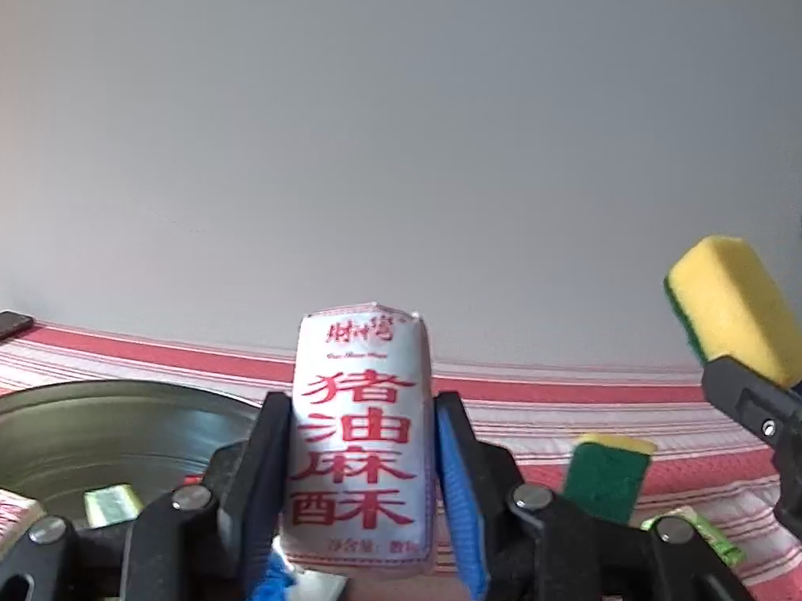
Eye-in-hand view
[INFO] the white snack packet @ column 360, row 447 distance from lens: 0.103 meters.
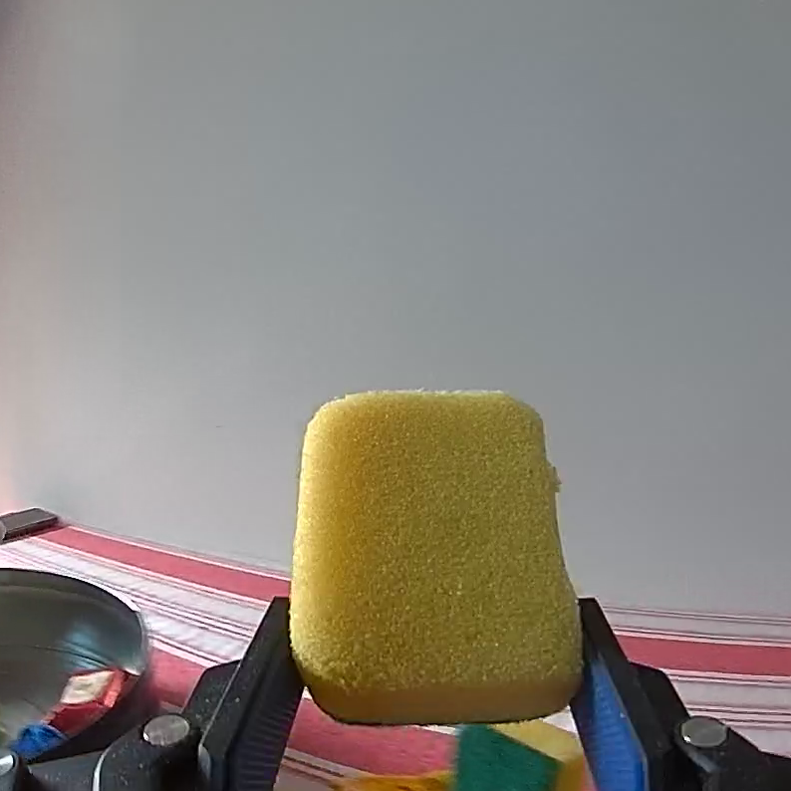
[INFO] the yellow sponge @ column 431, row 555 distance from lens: 0.107 meters.
